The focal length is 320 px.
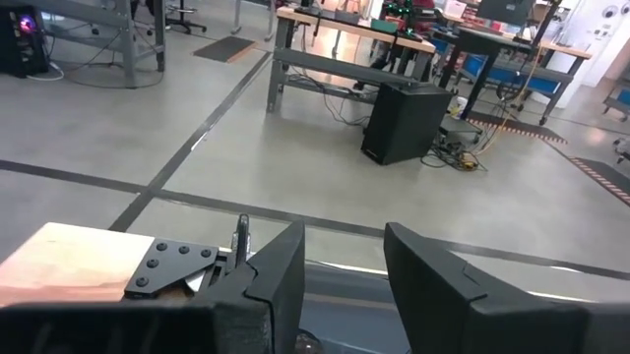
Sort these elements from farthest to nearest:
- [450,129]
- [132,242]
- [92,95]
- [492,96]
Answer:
[492,96]
[450,129]
[92,95]
[132,242]

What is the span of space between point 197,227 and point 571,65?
14.906 ft

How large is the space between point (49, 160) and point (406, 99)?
81.25 inches

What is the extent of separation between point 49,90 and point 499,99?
3985mm

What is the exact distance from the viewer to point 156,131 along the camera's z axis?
210.7 centimetres

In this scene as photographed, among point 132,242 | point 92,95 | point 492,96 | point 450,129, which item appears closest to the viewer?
point 132,242

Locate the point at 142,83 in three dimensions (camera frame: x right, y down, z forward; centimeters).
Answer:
(-149.9, -82.9, 270.2)

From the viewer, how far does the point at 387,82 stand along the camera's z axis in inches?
86.26

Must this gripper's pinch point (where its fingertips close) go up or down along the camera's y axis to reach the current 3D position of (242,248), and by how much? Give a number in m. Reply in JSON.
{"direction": "down", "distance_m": 0.045}

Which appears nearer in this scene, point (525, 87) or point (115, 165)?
point (115, 165)

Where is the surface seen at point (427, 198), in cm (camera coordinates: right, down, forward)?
(73.2, 12.0, 212.3)

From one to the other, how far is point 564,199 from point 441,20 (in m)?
1.78

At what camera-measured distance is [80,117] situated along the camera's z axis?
81.32 inches

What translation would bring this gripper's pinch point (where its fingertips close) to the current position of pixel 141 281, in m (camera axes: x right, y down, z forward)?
(-0.157, 0.066, 0.155)

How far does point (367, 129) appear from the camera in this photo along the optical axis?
2384 millimetres

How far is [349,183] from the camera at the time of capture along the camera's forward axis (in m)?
2.08

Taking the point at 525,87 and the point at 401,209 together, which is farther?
the point at 525,87

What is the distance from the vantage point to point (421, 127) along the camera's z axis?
7.712ft

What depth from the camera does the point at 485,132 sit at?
3.29 metres

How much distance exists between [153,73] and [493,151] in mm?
3286

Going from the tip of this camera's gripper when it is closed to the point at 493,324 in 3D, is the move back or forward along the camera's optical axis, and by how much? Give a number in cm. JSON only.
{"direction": "back", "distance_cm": 5.8}

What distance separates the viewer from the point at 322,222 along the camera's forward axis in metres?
1.69

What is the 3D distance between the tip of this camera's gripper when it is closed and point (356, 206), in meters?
1.79

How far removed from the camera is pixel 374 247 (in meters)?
1.62

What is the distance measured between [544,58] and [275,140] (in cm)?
363.7

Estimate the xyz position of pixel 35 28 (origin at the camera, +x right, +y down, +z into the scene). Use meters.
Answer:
(-2.069, -1.118, 2.321)

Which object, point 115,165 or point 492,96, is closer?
point 115,165
